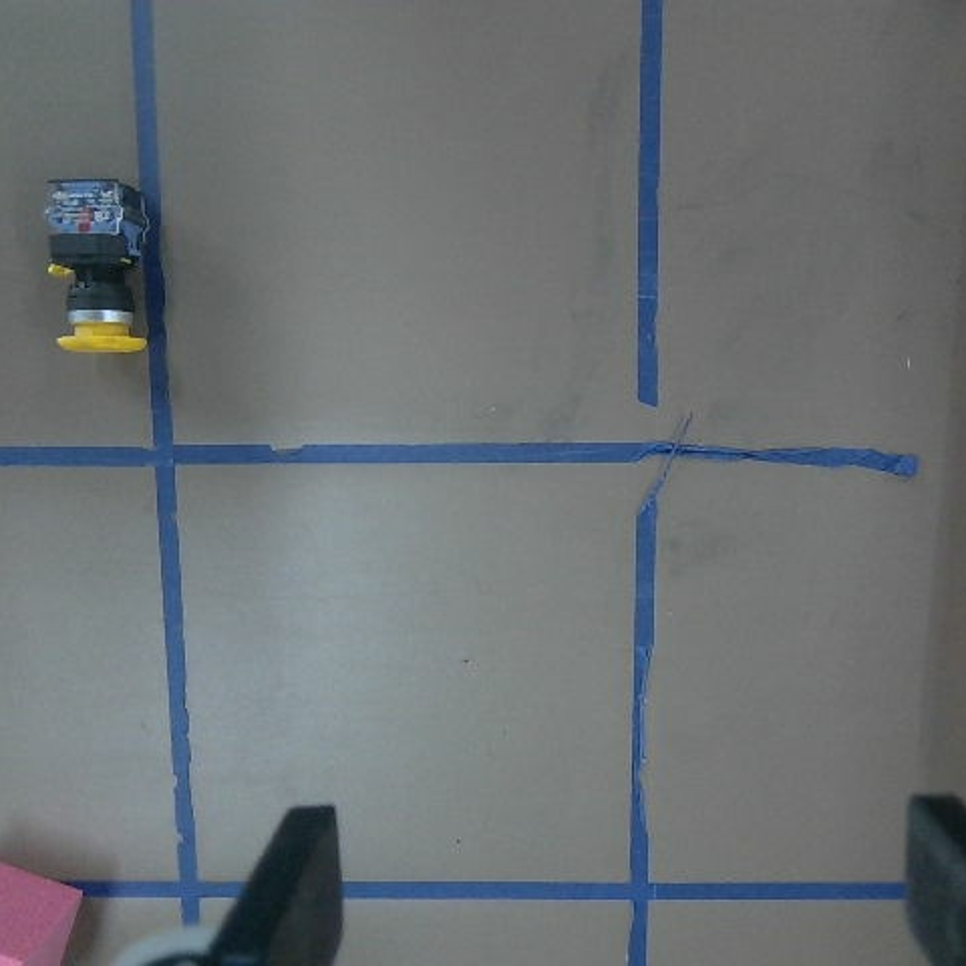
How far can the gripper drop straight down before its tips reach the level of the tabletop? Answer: 313 millimeters
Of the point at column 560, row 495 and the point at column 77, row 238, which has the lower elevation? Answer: the point at column 560, row 495
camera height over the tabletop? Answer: 464 millimeters
